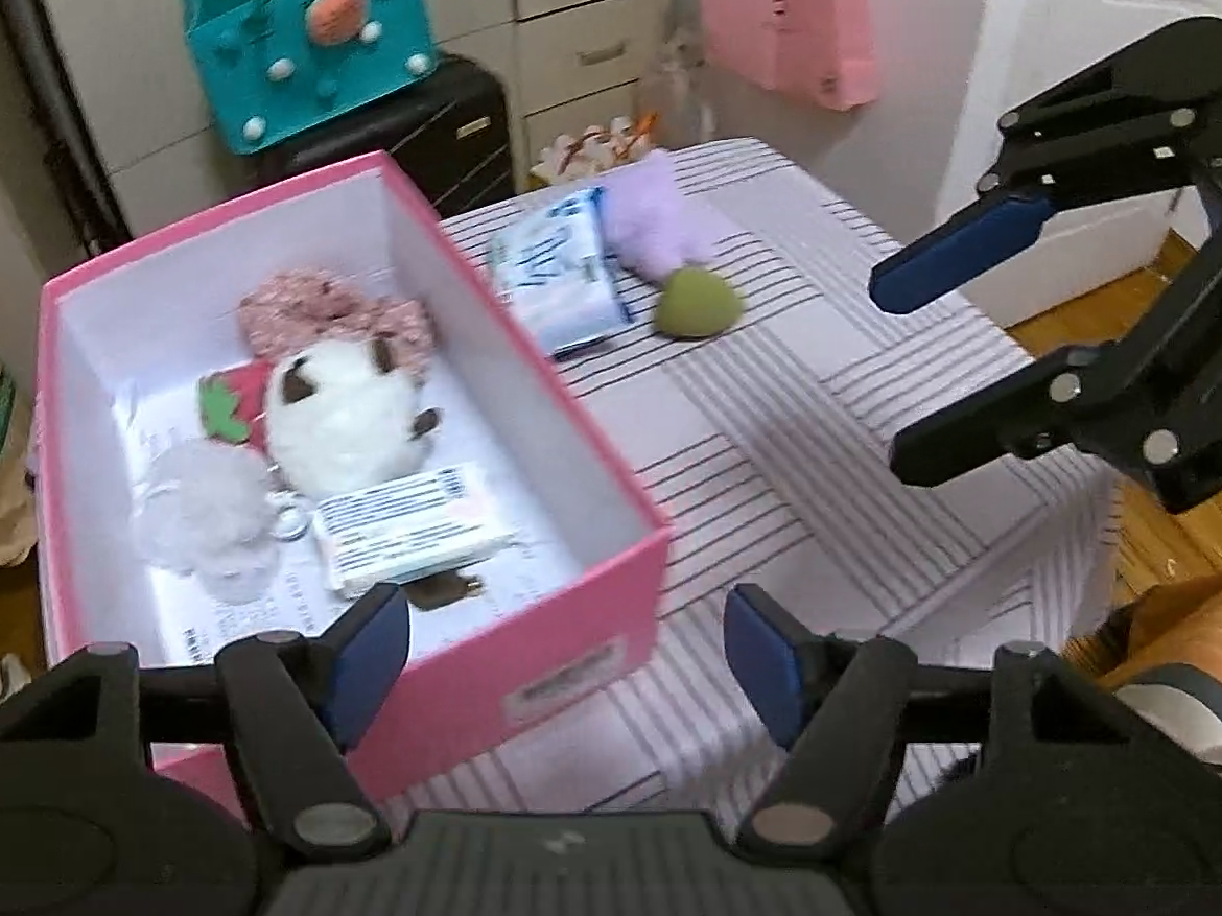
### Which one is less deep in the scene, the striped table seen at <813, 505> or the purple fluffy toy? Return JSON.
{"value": "striped table"}

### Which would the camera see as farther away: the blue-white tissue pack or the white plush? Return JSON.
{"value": "blue-white tissue pack"}

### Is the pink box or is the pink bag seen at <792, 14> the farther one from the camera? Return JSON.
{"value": "pink bag"}

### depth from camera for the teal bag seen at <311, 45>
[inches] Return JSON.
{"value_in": 31.9}

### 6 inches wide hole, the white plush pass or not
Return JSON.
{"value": true}

